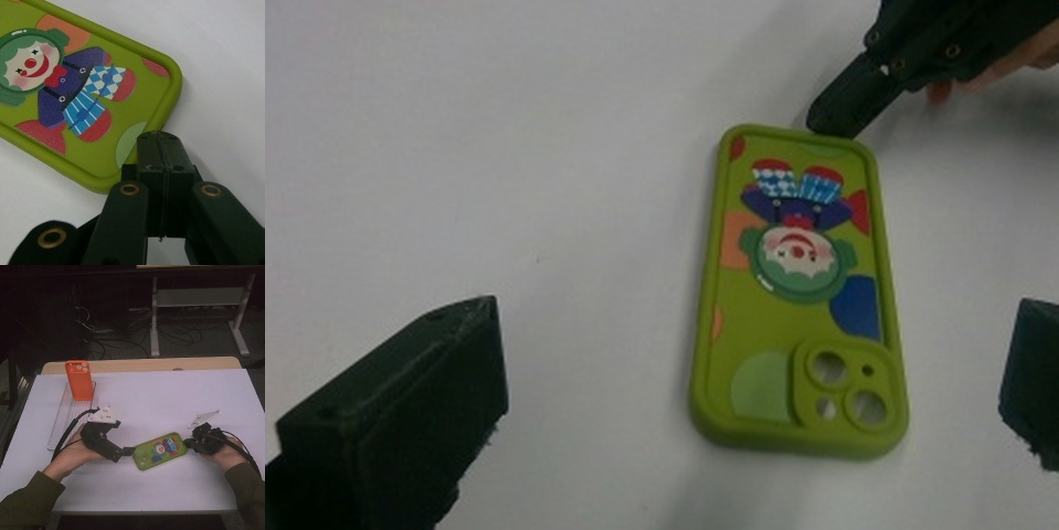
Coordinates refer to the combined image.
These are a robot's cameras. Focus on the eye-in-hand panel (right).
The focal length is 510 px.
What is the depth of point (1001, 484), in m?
0.174
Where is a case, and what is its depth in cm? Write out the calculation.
Location: (797, 291)
Edges: (704, 281), (893, 300)
Span in the image = sqrt((893 - 704)^2 + (300 - 281)^2) = 190 px
Actual span: about 7.3 cm
Depth = focal length * actual span / span in the image = 510 * 7.3 / 190 = 19.6 cm
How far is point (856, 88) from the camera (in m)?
0.232
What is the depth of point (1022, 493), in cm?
17.3
